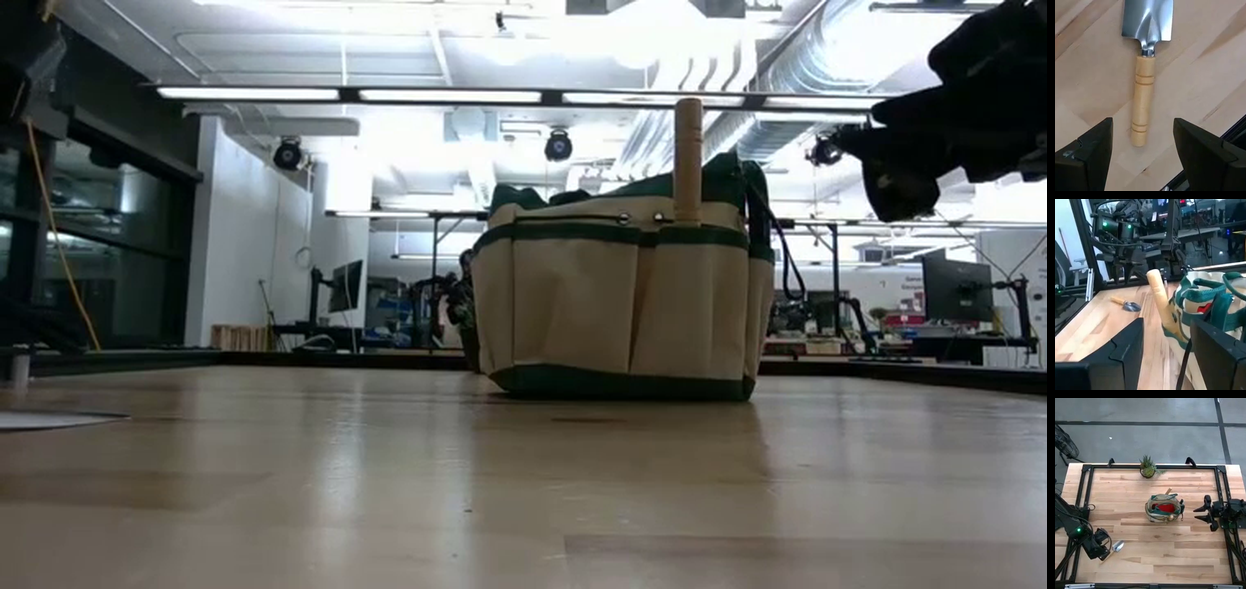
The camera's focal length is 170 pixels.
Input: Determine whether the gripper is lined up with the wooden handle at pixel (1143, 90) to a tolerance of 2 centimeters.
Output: Yep.
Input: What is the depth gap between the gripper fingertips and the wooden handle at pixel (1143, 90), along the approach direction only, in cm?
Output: 5.8
